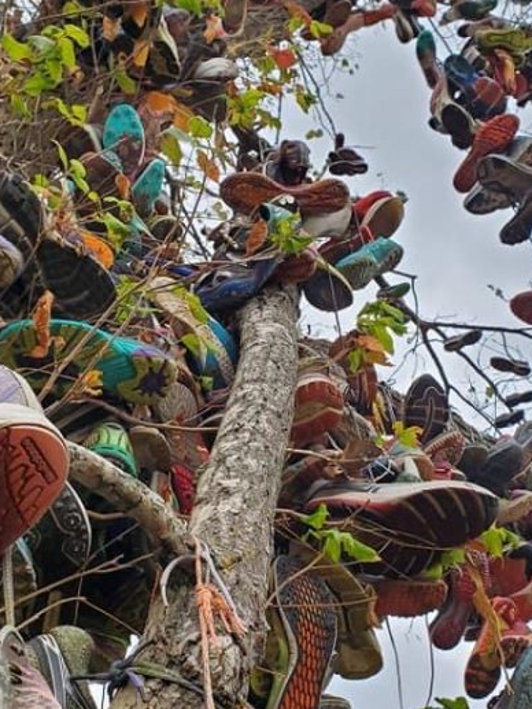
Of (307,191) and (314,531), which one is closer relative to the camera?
(314,531)

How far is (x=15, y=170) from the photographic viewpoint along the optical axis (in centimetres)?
284

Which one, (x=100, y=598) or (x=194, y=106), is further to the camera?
(x=194, y=106)

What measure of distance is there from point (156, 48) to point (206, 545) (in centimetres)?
192

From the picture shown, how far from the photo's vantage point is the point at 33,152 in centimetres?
308

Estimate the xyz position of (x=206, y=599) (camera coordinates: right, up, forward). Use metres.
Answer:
(-0.07, -0.30, 1.38)

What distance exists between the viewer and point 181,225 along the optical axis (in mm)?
3098

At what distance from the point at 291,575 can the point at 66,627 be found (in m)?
0.54

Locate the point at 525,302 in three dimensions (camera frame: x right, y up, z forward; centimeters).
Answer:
(89, 18, 393)

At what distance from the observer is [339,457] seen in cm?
250

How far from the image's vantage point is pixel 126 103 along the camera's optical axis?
3.15 meters

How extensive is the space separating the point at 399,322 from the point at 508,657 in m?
0.87

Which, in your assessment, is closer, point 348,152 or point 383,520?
point 383,520

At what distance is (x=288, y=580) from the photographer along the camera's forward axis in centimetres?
209

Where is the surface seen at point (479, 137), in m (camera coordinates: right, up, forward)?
(0.71, 0.72, 3.84)

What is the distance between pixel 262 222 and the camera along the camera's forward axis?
9.31ft

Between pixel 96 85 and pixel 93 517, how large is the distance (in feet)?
5.51

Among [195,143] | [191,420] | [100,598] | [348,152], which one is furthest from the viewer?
[348,152]

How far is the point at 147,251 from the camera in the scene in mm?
2848

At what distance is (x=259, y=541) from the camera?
178 centimetres

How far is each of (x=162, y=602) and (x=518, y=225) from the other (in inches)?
113

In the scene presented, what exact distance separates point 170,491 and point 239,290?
67cm

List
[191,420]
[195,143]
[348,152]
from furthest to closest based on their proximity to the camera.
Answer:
[348,152], [195,143], [191,420]
